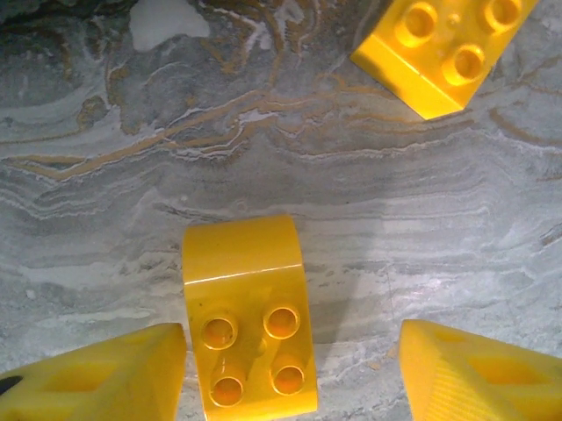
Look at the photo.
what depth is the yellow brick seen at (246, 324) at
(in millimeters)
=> 89 millimeters
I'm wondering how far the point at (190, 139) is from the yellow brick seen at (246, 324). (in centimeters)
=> 5.5 centimeters
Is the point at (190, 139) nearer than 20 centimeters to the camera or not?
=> yes
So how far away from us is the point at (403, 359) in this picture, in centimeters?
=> 8.9 centimeters
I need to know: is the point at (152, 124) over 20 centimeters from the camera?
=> no
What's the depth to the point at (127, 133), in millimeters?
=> 99 millimeters
